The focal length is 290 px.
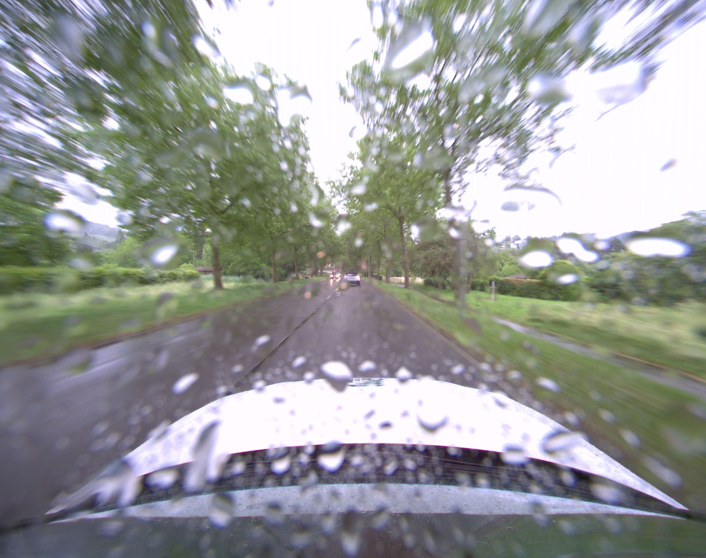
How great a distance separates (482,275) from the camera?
40.4 meters

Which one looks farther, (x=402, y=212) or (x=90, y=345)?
(x=402, y=212)

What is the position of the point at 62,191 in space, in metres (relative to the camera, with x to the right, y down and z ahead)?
(-9.93, -2.97, 9.78)

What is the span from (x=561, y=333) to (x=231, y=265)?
55.3 metres

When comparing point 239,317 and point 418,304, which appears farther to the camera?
point 418,304

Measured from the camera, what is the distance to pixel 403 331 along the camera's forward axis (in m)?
7.28

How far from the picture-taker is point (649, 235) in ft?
73.9

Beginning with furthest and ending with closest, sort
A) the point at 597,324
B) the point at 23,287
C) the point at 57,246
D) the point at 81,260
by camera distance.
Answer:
1. the point at 81,260
2. the point at 57,246
3. the point at 23,287
4. the point at 597,324

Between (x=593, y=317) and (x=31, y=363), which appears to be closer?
(x=31, y=363)

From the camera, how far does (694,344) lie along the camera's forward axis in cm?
901

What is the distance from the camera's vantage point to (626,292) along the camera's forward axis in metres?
27.6

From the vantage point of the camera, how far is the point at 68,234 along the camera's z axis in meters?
24.9

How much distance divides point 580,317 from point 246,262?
177 feet

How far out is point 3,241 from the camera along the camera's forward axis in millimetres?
21957

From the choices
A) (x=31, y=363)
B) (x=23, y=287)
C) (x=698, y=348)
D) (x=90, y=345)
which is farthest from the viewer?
(x=23, y=287)

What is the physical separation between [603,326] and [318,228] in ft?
100

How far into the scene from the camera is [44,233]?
22.6 metres

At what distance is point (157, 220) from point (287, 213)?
7703 millimetres

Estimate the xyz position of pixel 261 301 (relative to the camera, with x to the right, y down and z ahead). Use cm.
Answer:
(-465, 114, 1468)

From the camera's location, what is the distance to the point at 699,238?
22.1 meters

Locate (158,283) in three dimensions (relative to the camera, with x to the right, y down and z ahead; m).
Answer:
(-23.87, 0.47, 35.37)

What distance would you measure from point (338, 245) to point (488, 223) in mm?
34907

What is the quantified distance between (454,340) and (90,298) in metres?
25.6
